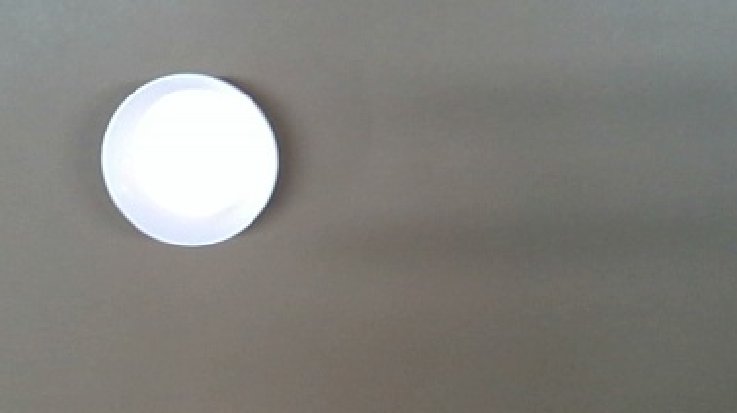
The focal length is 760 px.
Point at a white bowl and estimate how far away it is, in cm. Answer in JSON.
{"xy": [190, 158], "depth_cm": 55.3}
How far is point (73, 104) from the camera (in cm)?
54.7
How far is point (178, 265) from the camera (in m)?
0.579
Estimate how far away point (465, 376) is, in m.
0.602
